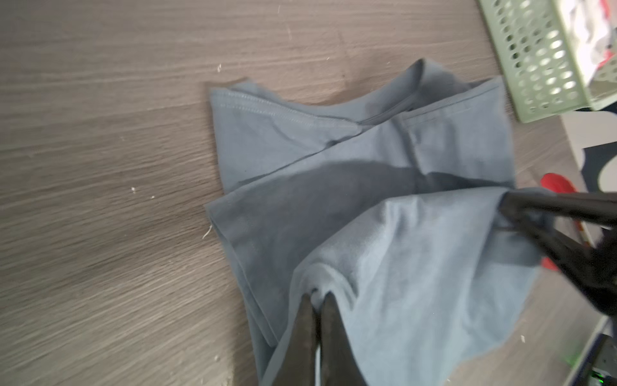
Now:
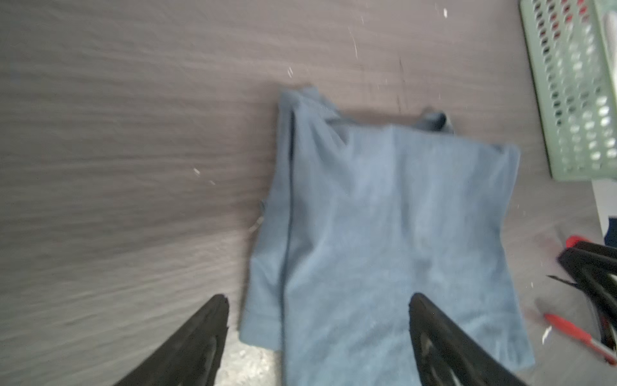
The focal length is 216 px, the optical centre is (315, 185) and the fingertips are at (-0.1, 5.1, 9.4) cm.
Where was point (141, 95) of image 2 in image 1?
[54, 123]
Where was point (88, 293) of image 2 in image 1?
[36, 334]
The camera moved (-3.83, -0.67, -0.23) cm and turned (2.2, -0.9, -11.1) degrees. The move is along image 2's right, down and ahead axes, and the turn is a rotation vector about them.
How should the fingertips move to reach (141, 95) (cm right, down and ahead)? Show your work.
Same point in image 1: (54, 123)
Lens distortion: small
With the camera's turn undone = (54, 123) rotated by (-2.2, 0.9, 11.1) degrees = (81, 86)
Parallax in x = 81 - 141 = -60 px
Pixels from centre = 81 - 315 = -234 px
Depth = (focal length * move right - pixels from centre * move ahead) / parallax = (216 * (-3.83) - (-234) * (-0.23)) / (-60) = (-827.28 - 53.82) / (-60) = -881.1 / (-60) = 14.7 cm
Right of the camera ≈ -11.9 cm
Down from the camera ≈ -5.7 cm
Offset = (right, down, depth) - fingertips = (-11.9, -5.7, 14.7) - (-0.1, 5.1, 9.4) = (-11.8, -10.8, 5.3) cm
If I closed now, would that point be between the fingertips? no
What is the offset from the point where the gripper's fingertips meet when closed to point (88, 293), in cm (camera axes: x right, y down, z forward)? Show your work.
Same point in image 1: (36, 334)
Lens distortion: small
With the camera's turn undone = (36, 334) rotated by (-2.2, 0.9, 11.1) degrees = (15, 286)
Parallax in x = 15 - 88 = -73 px
Pixels from centre = 15 - 315 = -300 px
Depth = (focal length * move right - pixels from centre * move ahead) / parallax = (216 * (-3.83) - (-300) * (-0.23)) / (-73) = (-827.28 - 69) / (-73) = -896.28 / (-73) = 12.3 cm
Right of the camera ≈ -13.0 cm
Down from the camera ≈ 5.8 cm
Offset = (right, down, depth) - fingertips = (-13.0, 5.8, 12.3) - (-0.1, 5.1, 9.4) = (-12.9, 0.7, 2.9) cm
If I closed now, would that point be between the fingertips? no
